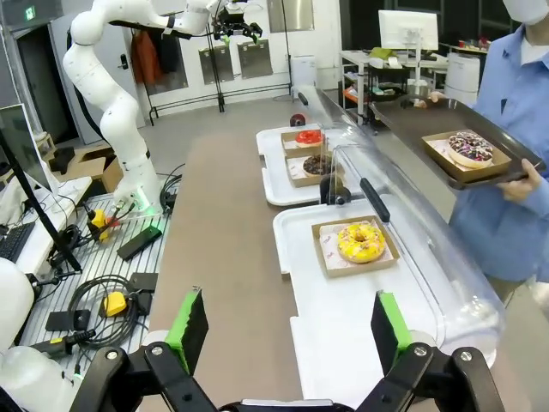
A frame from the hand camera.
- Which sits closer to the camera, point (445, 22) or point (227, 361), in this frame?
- Point (227, 361).
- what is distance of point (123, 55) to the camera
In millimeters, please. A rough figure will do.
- 3173 millimeters.
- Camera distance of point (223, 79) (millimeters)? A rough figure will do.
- 3856 millimeters.
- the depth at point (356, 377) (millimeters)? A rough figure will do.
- 399 millimeters.
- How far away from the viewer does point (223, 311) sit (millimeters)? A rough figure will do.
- 534 millimeters.
